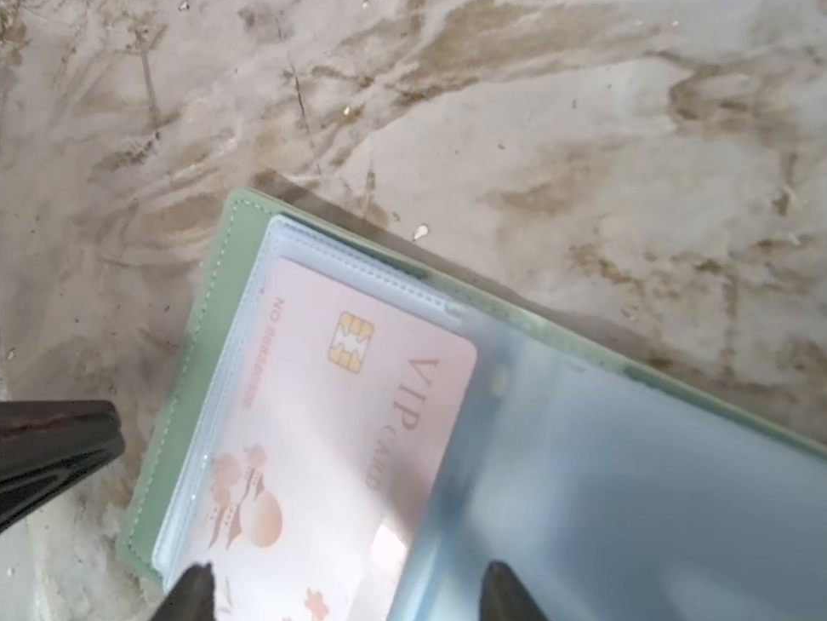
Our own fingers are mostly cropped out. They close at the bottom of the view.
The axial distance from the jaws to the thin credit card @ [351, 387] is 4.3 centimeters.
